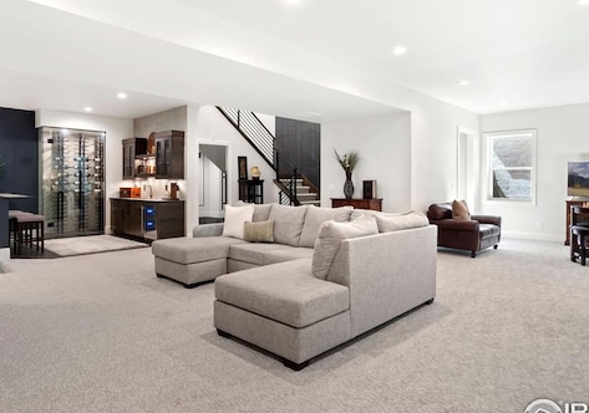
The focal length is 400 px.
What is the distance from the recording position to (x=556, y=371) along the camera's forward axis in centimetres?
261

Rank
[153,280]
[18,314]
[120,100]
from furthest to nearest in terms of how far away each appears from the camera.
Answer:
[120,100] → [153,280] → [18,314]

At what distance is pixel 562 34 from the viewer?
14.5ft

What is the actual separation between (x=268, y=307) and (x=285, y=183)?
26.0 ft

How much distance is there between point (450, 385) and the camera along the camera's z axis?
2.42 meters

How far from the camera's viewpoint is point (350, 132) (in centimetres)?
781

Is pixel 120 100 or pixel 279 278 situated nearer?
pixel 279 278

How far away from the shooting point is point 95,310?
3.66 m

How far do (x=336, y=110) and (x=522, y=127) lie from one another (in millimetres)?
4617

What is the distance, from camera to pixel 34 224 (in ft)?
22.6

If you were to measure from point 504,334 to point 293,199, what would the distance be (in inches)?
275

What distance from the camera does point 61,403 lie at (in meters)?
2.12

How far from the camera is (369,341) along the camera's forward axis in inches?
121

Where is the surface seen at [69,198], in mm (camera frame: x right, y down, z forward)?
(-4976, -182, 8691)

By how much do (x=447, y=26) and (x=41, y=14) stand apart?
370 cm

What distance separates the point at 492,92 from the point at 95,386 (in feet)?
24.1

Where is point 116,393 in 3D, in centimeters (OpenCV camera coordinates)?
(-99, 104, 223)

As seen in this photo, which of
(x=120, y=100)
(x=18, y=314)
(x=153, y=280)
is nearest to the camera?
(x=18, y=314)

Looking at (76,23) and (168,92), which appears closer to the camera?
(76,23)

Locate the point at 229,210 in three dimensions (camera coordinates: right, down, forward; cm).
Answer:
(-88, 6, 539)

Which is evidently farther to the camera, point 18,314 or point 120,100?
point 120,100

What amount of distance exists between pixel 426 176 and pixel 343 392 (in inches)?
221

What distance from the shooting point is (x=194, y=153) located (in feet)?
25.6
